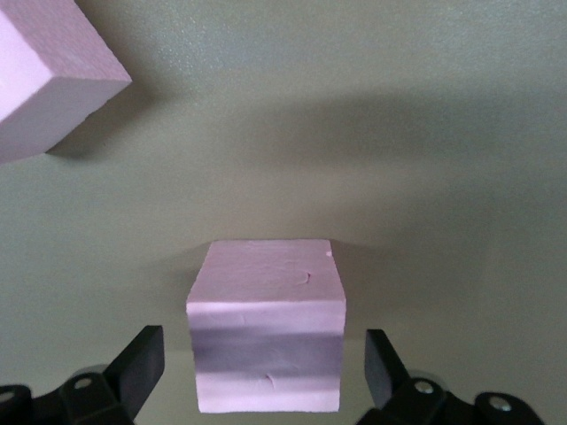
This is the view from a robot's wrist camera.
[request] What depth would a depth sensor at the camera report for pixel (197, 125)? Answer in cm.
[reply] roughly 16.6 cm
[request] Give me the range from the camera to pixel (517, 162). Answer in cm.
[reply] roughly 17.2 cm
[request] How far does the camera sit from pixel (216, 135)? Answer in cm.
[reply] roughly 16.8 cm
